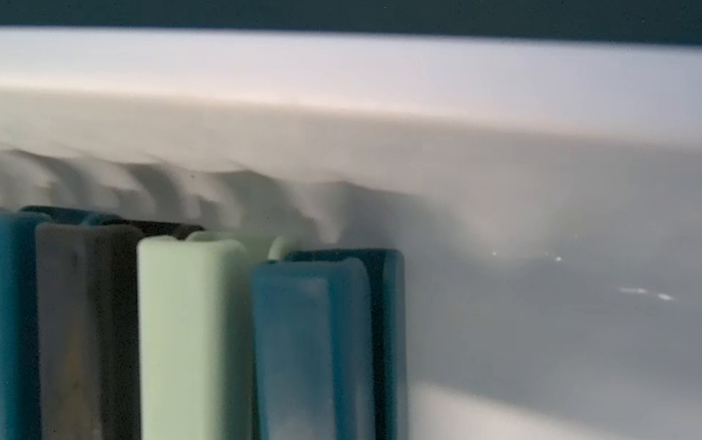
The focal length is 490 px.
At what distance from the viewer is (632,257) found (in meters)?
0.11

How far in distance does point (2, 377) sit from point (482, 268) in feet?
0.37

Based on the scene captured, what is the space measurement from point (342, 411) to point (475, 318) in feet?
0.15

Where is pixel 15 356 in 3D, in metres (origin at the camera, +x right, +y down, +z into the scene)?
(-0.076, 0.028, 0.104)

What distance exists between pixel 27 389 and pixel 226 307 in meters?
0.06

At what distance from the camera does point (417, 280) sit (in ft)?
0.39

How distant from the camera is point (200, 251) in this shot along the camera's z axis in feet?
0.30

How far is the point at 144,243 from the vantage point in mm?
95

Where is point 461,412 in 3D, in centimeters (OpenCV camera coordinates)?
(2.7, 4.4, 11.6)

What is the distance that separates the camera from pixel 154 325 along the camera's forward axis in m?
0.09

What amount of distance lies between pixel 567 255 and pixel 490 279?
0.02 m

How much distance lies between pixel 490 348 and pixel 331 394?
47 mm

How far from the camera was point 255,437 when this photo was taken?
95 millimetres

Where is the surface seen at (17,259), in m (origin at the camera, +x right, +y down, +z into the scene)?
(-0.074, 0.008, 0.105)

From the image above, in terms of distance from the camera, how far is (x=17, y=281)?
4.11 inches

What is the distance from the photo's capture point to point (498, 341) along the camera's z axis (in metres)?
0.12

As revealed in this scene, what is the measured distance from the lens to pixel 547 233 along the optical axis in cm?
11.3

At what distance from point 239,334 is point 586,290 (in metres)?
0.08
